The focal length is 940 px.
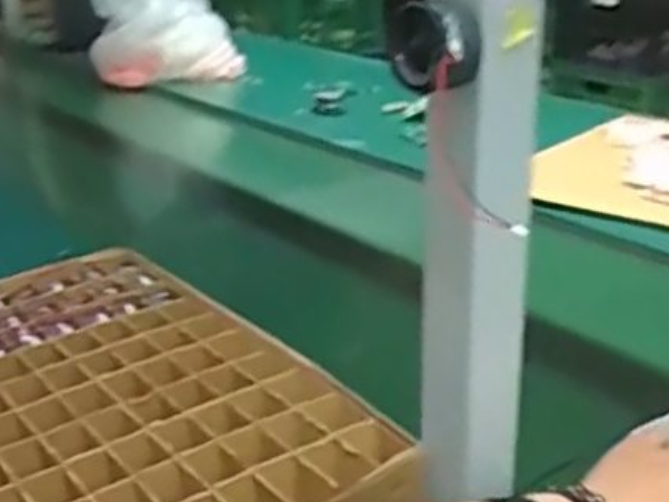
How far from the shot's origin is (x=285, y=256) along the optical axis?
1.06 m

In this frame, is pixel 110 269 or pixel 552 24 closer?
pixel 110 269

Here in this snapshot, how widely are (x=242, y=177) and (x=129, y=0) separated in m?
0.32

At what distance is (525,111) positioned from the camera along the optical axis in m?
0.45

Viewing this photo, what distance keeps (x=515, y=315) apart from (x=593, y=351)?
0.24m

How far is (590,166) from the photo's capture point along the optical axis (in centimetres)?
106.5

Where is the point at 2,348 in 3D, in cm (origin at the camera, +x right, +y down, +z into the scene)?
(-24.5, 7.2, 69.0)

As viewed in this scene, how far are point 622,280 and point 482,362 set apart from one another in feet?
1.22

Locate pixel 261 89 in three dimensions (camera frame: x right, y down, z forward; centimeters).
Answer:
(-11.4, -24.9, 147.7)

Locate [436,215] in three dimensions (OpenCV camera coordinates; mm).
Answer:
(49, -17, 455)

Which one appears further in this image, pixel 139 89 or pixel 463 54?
pixel 139 89

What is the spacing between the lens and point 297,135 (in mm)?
1389

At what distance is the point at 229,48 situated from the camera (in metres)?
1.55

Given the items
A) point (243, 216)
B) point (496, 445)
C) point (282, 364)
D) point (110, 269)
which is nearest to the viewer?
point (496, 445)

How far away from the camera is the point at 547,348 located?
0.69m

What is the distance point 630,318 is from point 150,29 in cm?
95.9

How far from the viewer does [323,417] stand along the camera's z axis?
58.1 centimetres

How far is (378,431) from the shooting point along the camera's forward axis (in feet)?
1.83

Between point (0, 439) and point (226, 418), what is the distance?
14.1 centimetres

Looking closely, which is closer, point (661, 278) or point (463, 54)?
point (463, 54)

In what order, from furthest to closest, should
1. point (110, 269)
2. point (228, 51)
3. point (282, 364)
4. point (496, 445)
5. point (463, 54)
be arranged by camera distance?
point (228, 51), point (110, 269), point (282, 364), point (496, 445), point (463, 54)

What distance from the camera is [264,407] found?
60.6 centimetres

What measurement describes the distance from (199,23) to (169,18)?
2.76 inches
